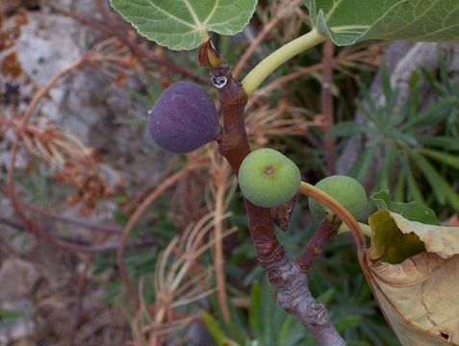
**Question:** What is the distance between the camera and the green fig @ x=342, y=195, in mm? Format: JSON
**Answer:** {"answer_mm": 563}

**Question:** the camera and the unripe fig @ x=183, y=118 less than 900 millimeters apart? Format: JSON
**Answer:** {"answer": true}

**Question:** Guess how far the fig stem @ x=280, y=59 is from the lens. Measure in mm. Format: JSON
**Answer:** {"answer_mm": 541}

**Question:** depth from camera for point x=441, y=24
Measure in mm. Format: JSON
**Answer:** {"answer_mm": 547}

**Question:** What's the camera depth reading for point x=381, y=264, in mm? Format: JSON
**Answer:** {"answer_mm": 561}

**Question:** Say the depth of point x=255, y=160. Measure in mm. Format: JSON
**Answer:** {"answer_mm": 516}

**Question:** What's the distance from my viewpoint to point x=180, y=100, in mm? Format: JSON
**Answer:** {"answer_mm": 531}

